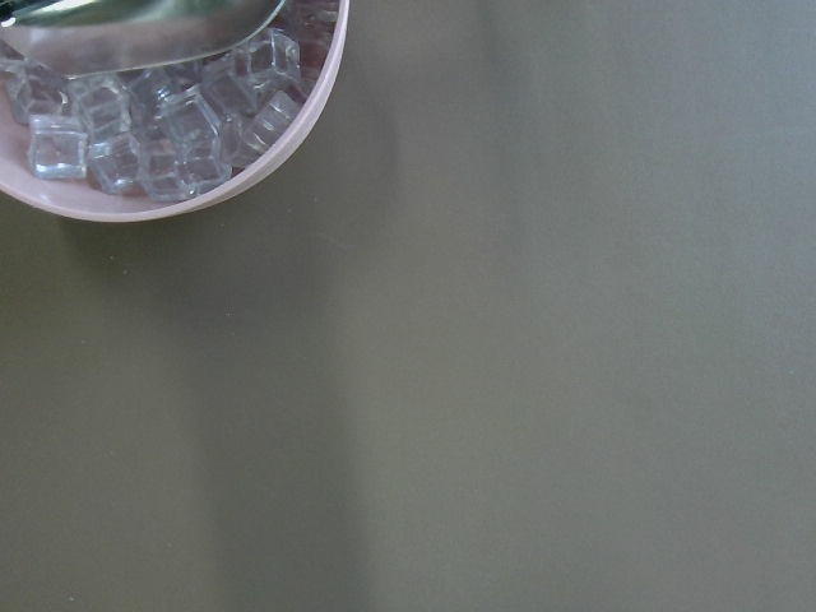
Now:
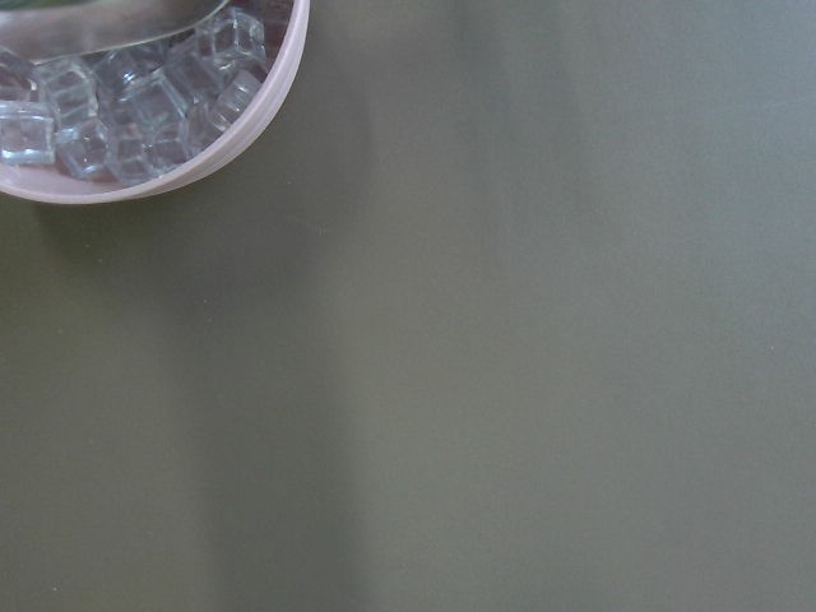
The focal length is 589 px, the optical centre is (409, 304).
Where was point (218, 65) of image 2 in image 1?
[252, 84]
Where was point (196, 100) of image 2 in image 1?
[230, 118]
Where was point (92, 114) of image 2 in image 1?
[124, 129]
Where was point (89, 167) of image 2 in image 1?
[120, 181]
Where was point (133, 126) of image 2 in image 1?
[165, 142]
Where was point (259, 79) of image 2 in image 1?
[294, 100]
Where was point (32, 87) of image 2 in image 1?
[63, 100]
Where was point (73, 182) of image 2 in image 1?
[104, 198]
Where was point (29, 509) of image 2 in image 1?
[48, 519]
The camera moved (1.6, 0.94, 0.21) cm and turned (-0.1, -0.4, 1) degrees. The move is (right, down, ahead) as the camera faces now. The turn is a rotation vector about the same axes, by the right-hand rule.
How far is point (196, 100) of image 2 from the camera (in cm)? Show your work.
In image 1: (230, 118)
Lens distortion: small
Corrected for the turn = (230, 118) rotated by (0.1, 0.4, -1) degrees = (231, 120)
Disparity in x = 231 - 196 = 35 px
Pixels from centre = 231 - 409 = -178 px
Depth = (focal length × move right - pixels from centre × move ahead) / disparity = (589 × 1.6 - (-178) × 0.21) / 35 = (942.4 - (-37.38)) / 35 = 979.78 / 35 = 28.0 cm
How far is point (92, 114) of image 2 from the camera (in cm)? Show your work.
In image 1: (124, 129)
Lens distortion: small
Corrected for the turn = (124, 129) rotated by (0.1, 0.4, -1) degrees = (126, 133)
Disparity in x = 126 - 92 = 34 px
Pixels from centre = 126 - 409 = -283 px
Depth = (focal length × move right - pixels from centre × move ahead) / disparity = (589 × 1.6 - (-283) × 0.21) / 34 = (942.4 - (-59.43)) / 34 = 1001.83 / 34 = 29.5 cm
